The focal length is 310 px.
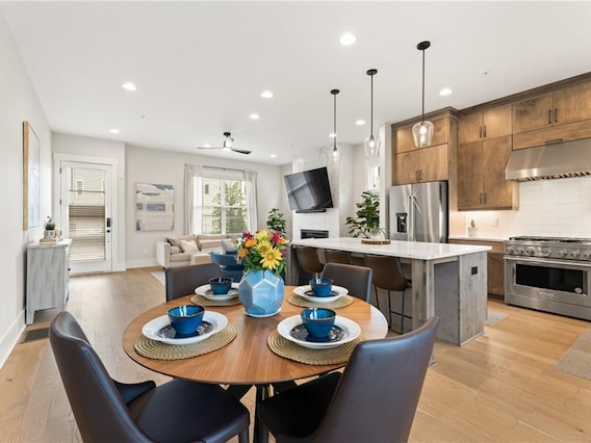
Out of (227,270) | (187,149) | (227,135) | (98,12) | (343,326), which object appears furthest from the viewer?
(187,149)

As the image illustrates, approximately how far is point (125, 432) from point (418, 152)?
512 centimetres

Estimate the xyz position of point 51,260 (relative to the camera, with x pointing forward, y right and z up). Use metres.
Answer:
(3.49, -2.80, -0.45)

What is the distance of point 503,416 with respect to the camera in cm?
181

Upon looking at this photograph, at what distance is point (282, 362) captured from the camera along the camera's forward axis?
3.10 feet

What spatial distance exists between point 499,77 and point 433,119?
1203mm

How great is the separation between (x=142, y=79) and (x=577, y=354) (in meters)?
5.10

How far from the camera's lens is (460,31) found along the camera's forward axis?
2.70 meters

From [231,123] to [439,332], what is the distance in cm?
435

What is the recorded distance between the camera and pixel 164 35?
8.97ft

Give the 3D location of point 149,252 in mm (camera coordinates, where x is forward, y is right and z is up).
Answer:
(7042, -3369, -706)

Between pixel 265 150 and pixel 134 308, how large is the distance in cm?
455

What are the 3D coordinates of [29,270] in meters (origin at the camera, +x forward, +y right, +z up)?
(3.36, -2.93, -0.54)

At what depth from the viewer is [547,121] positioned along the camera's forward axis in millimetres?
3885

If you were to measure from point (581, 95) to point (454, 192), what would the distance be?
1762mm

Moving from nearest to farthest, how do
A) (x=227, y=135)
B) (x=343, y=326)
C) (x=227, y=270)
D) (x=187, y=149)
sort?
(x=343, y=326), (x=227, y=270), (x=227, y=135), (x=187, y=149)

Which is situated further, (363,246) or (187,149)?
(187,149)

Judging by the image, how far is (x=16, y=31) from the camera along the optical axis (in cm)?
267

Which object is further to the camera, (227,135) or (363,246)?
(227,135)

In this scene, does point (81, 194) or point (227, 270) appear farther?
point (81, 194)

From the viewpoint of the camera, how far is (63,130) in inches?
224

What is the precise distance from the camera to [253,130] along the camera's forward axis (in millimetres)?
5695

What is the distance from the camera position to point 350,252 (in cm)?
312
